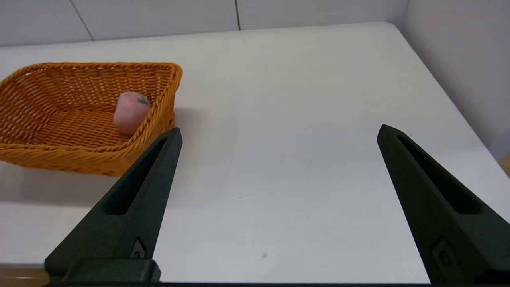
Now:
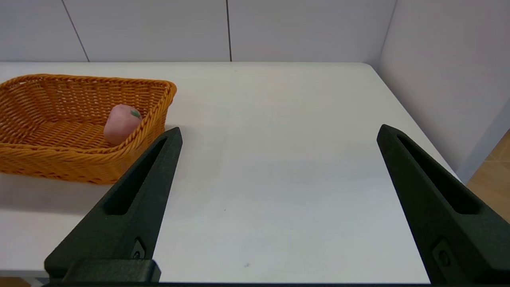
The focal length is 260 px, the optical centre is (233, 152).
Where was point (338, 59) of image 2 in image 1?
[356, 20]
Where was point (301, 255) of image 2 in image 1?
[315, 245]
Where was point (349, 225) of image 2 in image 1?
[364, 212]
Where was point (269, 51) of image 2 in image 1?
[281, 16]
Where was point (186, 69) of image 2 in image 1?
[193, 42]
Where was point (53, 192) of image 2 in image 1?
[72, 186]
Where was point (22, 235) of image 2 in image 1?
[49, 230]
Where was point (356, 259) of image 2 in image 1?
[370, 248]
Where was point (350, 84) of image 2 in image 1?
[369, 50]
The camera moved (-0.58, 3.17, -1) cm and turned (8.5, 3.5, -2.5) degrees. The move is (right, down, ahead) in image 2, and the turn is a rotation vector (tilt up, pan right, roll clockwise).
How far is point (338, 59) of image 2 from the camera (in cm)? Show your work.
Match in image 1: (356, 20)
Lens distortion: too large to triangulate
Depth by eye: about 65.0 cm
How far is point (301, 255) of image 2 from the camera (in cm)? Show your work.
Match in image 1: (315, 245)
Lens distortion: small
Corrected for the turn = (315, 245) rotated by (-8.5, -3.5, 2.5) degrees = (298, 293)
Disparity in y = 293 - 255 = 38 px
Pixels from centre = 293 - 152 = 141 px
Depth = (focal length * move down - pixels from centre * move ahead) / disparity = (260 * 3.17 - 141 * (-1)) / 38 = (824.2 - (-141)) / 38 = 965.2 / 38 = 25.4 cm
